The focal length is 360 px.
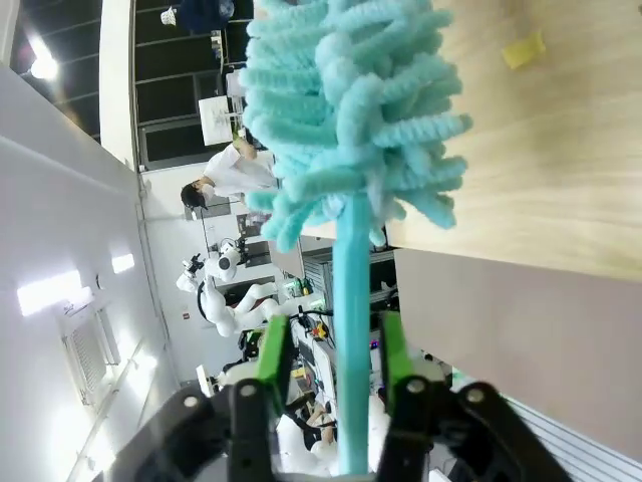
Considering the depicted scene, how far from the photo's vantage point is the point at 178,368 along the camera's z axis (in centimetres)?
603.3

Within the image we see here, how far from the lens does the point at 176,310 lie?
5.94 metres

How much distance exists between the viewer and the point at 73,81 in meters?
4.28

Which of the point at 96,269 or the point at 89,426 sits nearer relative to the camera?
the point at 89,426

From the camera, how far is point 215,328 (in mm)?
6173

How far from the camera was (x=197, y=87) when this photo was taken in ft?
17.52

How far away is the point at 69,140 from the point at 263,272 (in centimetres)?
369.0

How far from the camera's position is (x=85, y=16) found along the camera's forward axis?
4037 mm

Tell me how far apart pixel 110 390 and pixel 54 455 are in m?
1.24

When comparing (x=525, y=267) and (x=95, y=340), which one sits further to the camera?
(x=95, y=340)

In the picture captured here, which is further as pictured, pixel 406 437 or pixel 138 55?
pixel 138 55

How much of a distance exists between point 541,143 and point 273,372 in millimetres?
178

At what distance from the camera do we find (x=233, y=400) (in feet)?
0.33

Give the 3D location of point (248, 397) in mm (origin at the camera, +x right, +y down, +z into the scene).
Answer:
(-22, 44, 99)

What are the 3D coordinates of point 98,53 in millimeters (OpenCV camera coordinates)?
(-3490, -3041, 4330)

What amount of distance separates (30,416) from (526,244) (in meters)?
2.46

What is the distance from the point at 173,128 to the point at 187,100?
19.92 inches

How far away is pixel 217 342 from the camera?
244.27 inches

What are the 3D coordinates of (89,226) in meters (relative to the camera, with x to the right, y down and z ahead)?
(-2.422, -0.223, 3.248)

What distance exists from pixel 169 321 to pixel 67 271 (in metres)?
3.56

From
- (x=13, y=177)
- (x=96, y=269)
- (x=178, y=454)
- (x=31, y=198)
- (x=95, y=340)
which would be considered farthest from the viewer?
(x=96, y=269)

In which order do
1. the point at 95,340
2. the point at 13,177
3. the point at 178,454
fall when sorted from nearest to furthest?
the point at 178,454, the point at 13,177, the point at 95,340

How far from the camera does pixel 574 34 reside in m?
0.12
